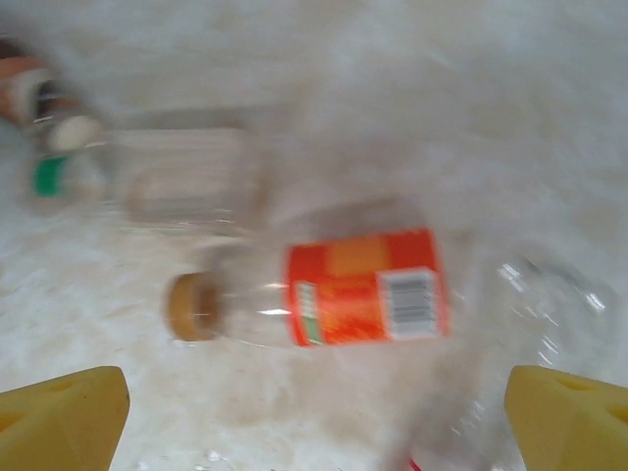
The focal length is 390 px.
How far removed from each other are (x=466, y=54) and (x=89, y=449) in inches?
11.30

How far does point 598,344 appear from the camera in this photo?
21.9cm

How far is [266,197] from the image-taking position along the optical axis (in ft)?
0.852

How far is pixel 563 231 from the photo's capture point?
23.2cm

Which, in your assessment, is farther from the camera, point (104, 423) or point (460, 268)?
point (460, 268)

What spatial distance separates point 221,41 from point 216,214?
0.131 meters

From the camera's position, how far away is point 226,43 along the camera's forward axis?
0.929ft

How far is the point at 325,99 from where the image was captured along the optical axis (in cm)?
26.6

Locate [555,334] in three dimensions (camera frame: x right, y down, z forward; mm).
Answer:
(141, 55, 223)

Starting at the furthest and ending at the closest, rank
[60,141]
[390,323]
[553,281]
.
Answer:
1. [60,141]
2. [553,281]
3. [390,323]

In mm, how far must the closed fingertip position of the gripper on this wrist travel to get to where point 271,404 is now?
161

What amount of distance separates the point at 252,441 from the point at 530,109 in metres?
0.273

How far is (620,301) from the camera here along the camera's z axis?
0.221m

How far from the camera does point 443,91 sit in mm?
256

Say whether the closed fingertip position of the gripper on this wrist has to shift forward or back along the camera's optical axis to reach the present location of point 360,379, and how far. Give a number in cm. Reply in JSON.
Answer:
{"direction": "forward", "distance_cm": 14.0}

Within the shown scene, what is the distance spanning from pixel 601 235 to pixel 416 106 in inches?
5.42

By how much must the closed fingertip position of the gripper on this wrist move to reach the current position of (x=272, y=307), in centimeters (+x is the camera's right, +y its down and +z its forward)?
(-2.7, 0.8, 15.4)

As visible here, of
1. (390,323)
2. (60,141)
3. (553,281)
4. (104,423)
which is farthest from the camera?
(60,141)

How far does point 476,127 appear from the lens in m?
0.249

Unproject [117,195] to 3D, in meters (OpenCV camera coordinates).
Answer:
(-0.141, -0.031, 0.275)

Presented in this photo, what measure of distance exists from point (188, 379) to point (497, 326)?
0.194 metres

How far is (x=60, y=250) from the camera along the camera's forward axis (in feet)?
0.898

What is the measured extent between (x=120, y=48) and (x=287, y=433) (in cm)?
30.3

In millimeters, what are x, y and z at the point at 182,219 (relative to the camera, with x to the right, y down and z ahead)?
(-91, -14, 265)

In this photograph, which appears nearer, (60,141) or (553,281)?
(553,281)

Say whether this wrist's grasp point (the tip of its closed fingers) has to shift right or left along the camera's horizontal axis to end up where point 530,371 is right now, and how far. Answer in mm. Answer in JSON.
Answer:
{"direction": "right", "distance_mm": 48}
